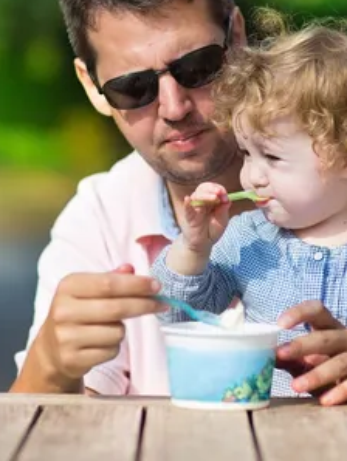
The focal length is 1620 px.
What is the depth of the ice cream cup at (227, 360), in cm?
211.9
